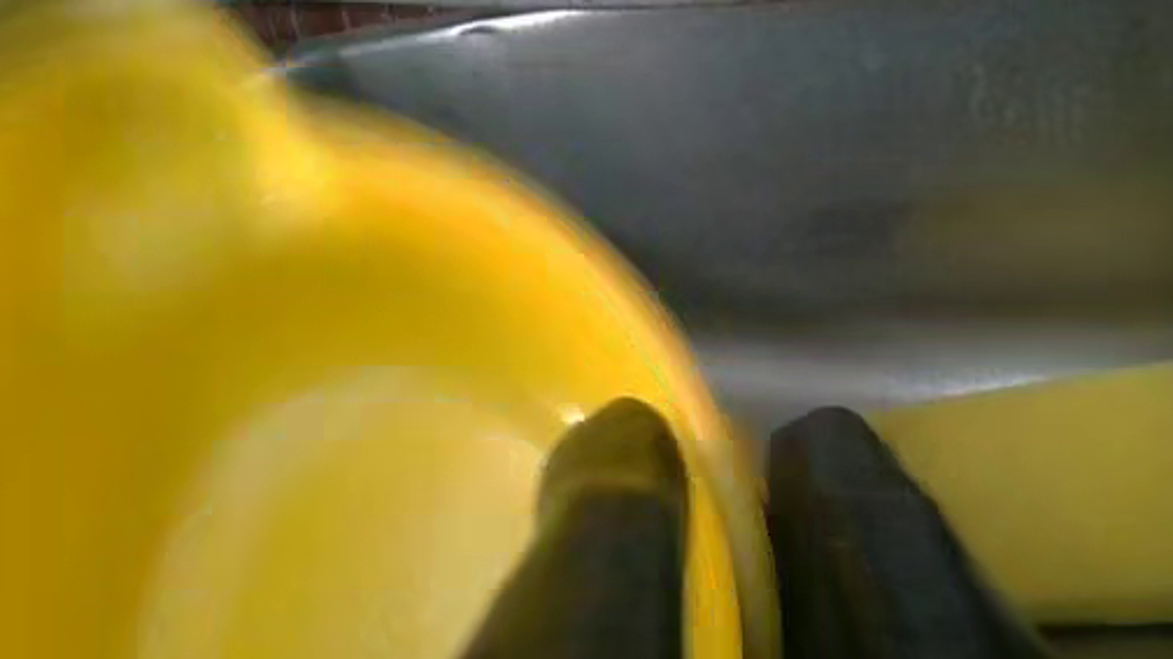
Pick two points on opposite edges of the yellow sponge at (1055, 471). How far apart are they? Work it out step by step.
Real span: about 6.7 cm
Endpoints: (1040, 382), (1081, 625)
Span in pixels = sqrt((1081 - 1040)^2 + (625 - 382)^2) = 246 px
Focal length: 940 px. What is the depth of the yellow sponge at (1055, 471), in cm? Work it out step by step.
Depth = focal length * real span / span in pixels = 940 * 6.7 / 246 = 25.6 cm
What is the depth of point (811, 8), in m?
0.21
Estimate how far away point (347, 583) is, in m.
0.14
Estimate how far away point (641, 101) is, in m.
0.25
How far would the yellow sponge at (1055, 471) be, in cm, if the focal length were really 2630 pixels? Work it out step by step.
Depth = focal length * real span / span in pixels = 2630 * 6.7 / 246 = 71.6 cm
